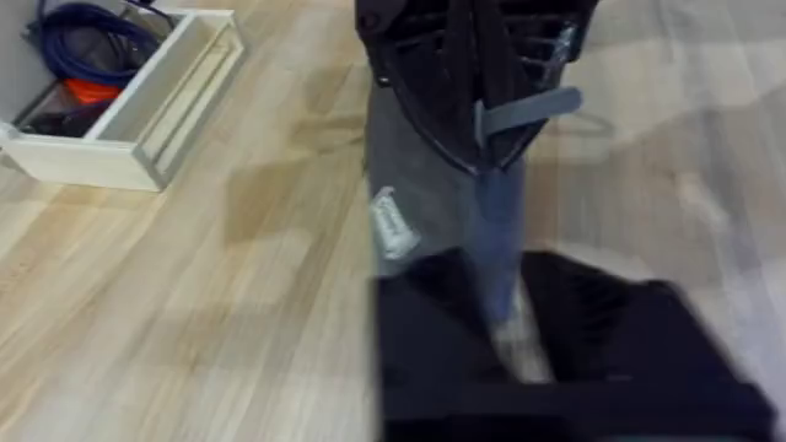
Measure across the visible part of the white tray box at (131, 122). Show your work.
Actual size ≈ 20.0 cm
Edges: (42, 181), (243, 49)
Apparent size = √((243 − 42)² + (181 − 49)²) = 240 px
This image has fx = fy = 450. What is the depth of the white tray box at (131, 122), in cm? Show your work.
Distance = focal length × actual size / apparent size = 450 × 20.0 / 240 = 37.5 cm
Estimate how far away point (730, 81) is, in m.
0.354
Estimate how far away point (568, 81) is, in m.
0.370
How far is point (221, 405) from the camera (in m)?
0.236
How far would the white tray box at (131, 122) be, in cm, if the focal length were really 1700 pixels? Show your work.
Distance = focal length × actual size / apparent size = 1700 × 20.0 / 240 = 141.7 cm
